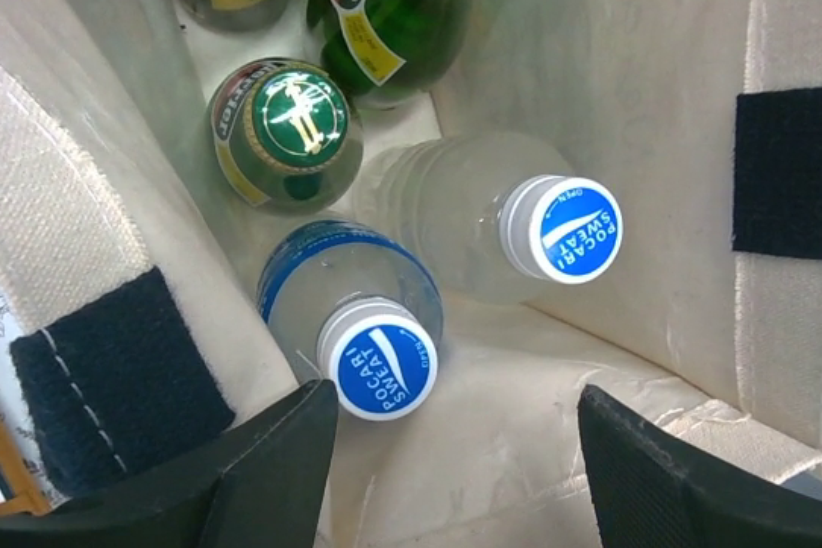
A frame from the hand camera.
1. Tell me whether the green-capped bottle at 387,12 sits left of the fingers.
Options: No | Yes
Yes
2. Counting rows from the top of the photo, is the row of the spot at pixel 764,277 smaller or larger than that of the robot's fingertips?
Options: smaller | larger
smaller
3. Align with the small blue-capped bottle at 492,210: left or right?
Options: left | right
right
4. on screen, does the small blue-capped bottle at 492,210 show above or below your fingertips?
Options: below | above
above
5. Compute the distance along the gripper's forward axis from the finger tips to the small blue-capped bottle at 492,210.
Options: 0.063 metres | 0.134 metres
0.063 metres
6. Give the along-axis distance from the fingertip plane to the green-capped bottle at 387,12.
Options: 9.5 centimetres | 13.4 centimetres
13.4 centimetres
